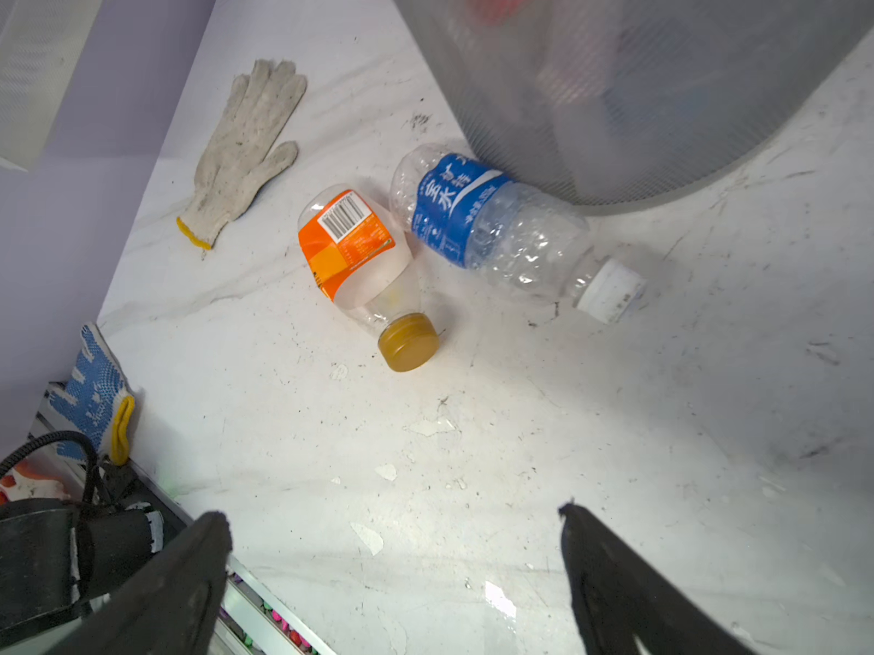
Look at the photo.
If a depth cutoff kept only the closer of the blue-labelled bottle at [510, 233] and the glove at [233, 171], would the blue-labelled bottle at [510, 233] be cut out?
No
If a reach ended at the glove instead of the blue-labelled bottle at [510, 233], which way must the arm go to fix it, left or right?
Right
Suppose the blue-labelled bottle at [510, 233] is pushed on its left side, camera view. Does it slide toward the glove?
No
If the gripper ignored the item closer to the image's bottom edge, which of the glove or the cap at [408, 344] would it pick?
The glove
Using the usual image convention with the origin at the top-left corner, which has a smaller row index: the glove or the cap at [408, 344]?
The glove
